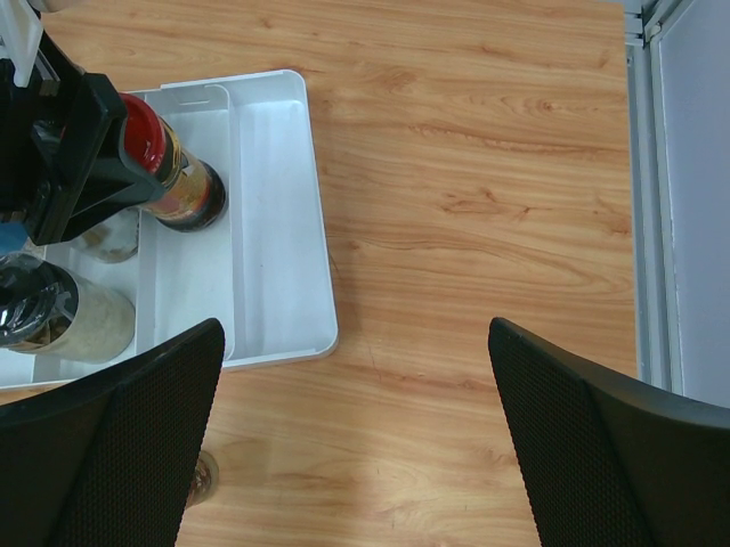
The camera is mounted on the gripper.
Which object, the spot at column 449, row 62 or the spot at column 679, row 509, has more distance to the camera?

Of the two, the spot at column 449, row 62 and the spot at column 679, row 509, the farther is the spot at column 449, row 62.

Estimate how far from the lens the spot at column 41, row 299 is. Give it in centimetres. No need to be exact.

The image puts the spot at column 41, row 299 at a depth of 28 cm.

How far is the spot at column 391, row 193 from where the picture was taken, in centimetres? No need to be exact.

The spot at column 391, row 193 has a depth from the camera of 43 cm.

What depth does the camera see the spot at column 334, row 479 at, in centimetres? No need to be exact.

The scene depth at the spot at column 334, row 479 is 36 cm.

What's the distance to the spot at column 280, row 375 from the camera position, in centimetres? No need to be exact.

The spot at column 280, row 375 lies at roughly 38 cm from the camera.

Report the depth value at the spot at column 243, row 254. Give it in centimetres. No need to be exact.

In camera coordinates, the spot at column 243, row 254 has a depth of 41 cm.

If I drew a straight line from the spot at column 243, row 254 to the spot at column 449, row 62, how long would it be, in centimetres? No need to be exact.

Going straight from the spot at column 243, row 254 to the spot at column 449, row 62 covers 30 cm.

